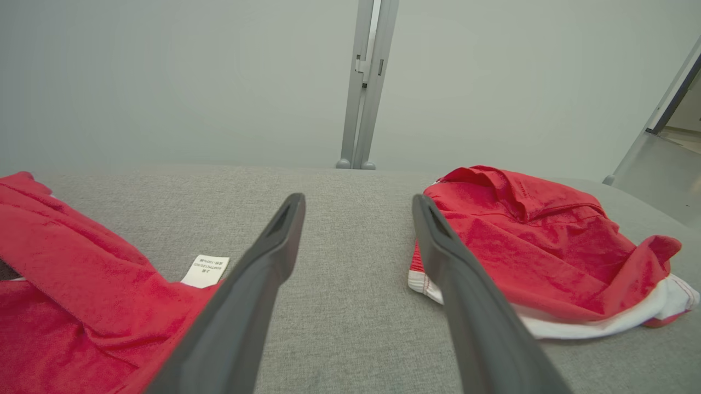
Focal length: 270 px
| estimated depth of point (186, 364) | 0.051 m. |
| point (516, 76) distance to camera | 0.688 m. |
| measured depth of point (545, 153) | 0.842 m. |
